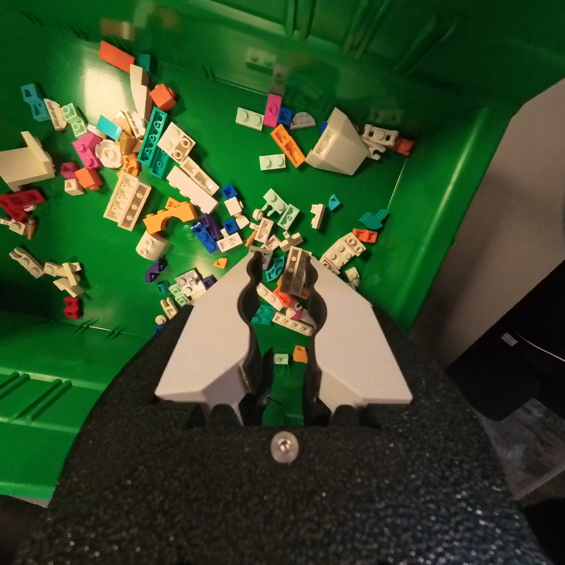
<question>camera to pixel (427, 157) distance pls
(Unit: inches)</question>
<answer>About 5.4 inches.</answer>
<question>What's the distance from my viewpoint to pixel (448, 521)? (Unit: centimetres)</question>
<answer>Depth: 4.1 centimetres.</answer>
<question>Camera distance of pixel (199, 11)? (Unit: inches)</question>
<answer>Maybe 3.7 inches.</answer>
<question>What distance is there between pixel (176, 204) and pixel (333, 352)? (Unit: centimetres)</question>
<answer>Roughly 13.9 centimetres.</answer>
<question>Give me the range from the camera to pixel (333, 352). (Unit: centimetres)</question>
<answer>About 7.5 centimetres.</answer>
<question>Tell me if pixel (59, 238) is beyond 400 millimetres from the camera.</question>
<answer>No</answer>
